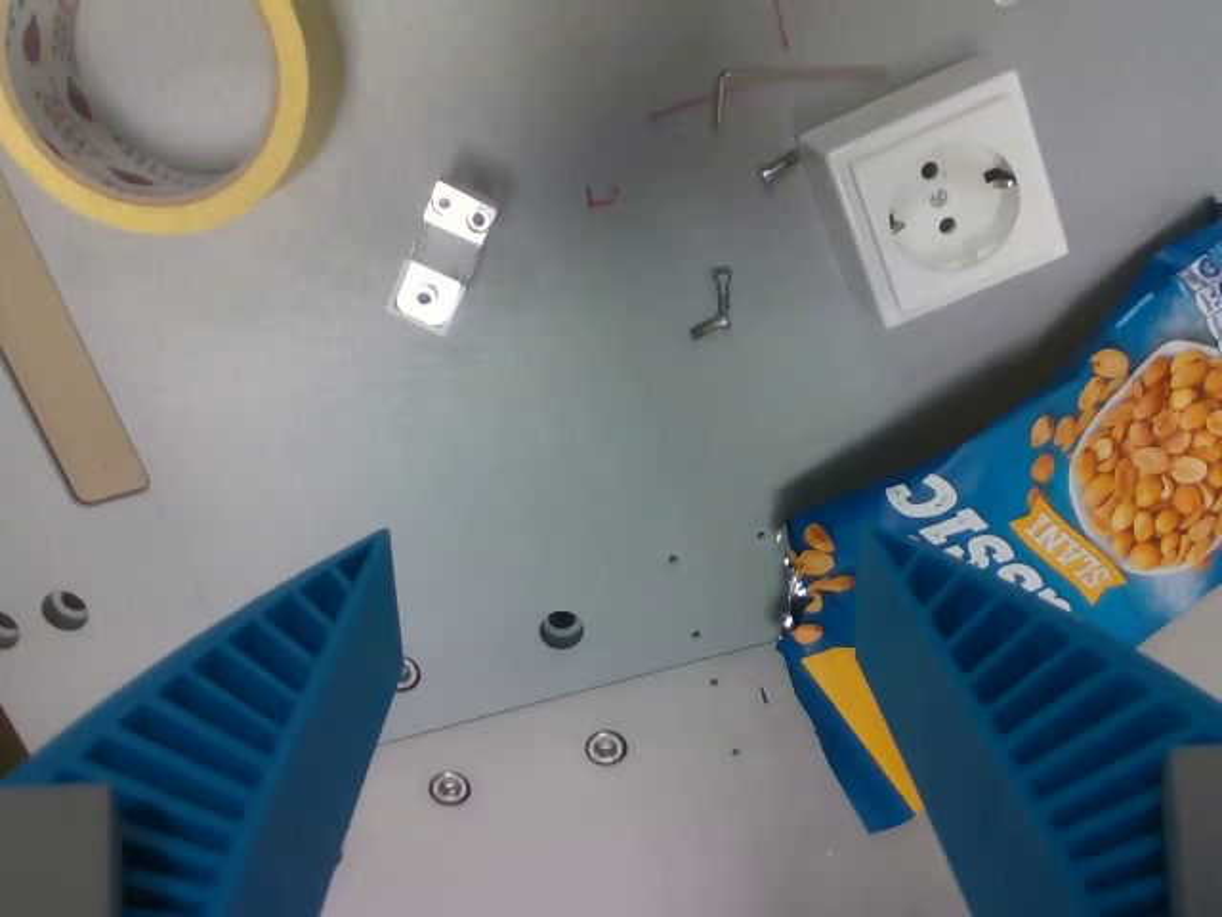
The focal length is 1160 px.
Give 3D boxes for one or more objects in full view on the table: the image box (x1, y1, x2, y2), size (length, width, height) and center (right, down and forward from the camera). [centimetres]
white power socket: [800, 59, 1067, 327]; [6.6, 6.4, 4.8]; [10.4, -8.8, 38.6] cm
metal bracket: [388, 181, 498, 334]; [5.2, 2.2, 2.9]; [-5.7, -7.0, 40.2] cm

